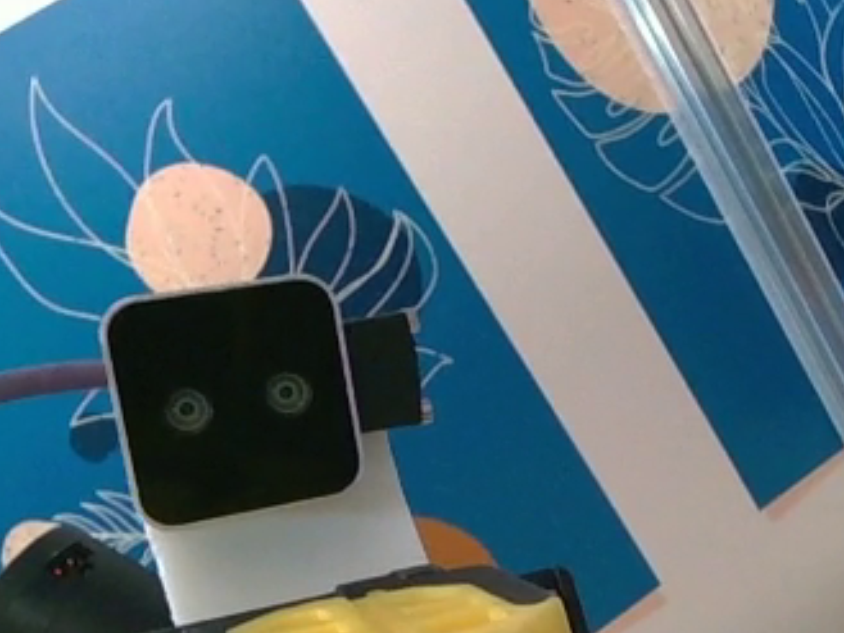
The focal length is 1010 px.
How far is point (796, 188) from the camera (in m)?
0.790
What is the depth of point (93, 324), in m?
0.713
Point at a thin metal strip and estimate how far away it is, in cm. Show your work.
Position in the image: (678, 57)
Edges: (723, 220), (787, 186)
Size in pixels = sqrt((787 - 723)^2 + (220 - 186)^2) = 72 px
Real size: about 5.5 cm
Depth = focal length * real size / size in pixels = 1010 * 5.5 / 72 = 77.2 cm
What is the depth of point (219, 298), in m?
0.180
